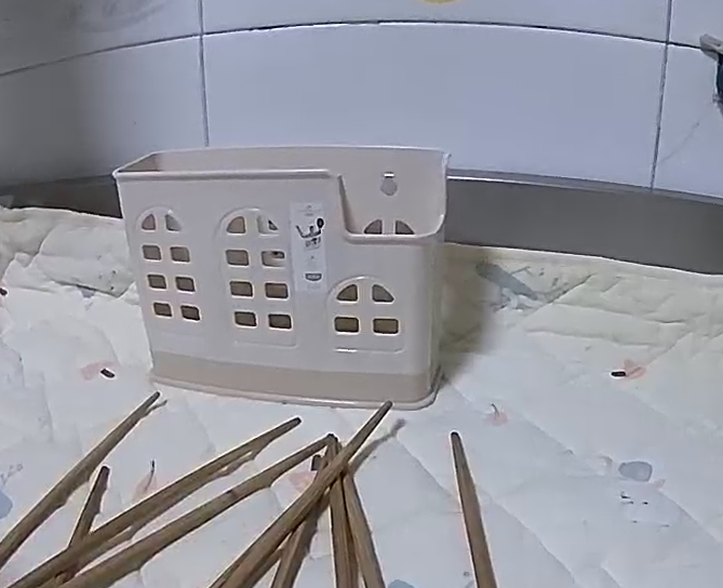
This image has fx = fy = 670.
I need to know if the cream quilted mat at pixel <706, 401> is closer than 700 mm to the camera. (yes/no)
yes
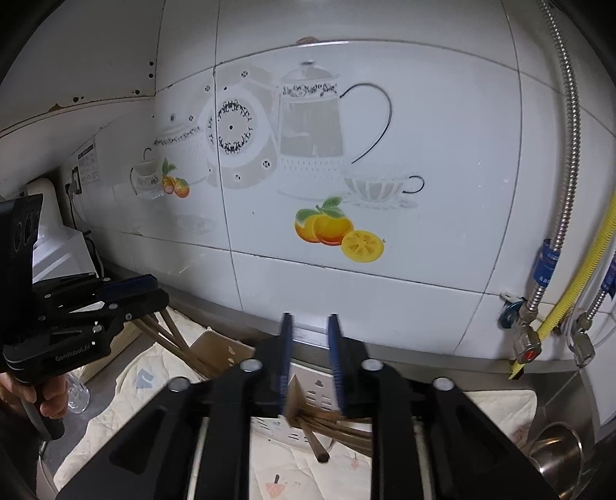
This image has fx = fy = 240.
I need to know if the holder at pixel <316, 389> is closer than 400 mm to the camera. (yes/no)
yes
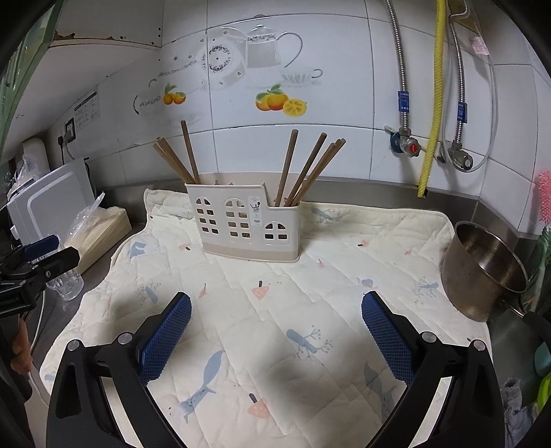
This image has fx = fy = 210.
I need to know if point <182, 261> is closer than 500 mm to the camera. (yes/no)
yes
